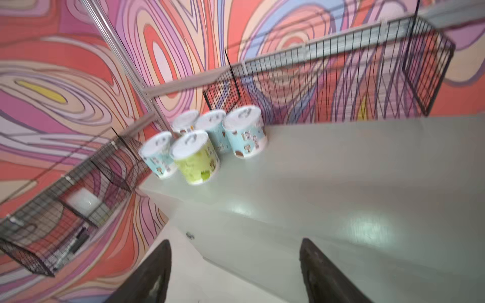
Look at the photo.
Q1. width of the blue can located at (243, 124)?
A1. 6.6 centimetres

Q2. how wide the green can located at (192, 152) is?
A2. 6.9 centimetres

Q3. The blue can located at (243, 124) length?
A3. 9.4 centimetres

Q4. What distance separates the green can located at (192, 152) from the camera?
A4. 27.9 centimetres

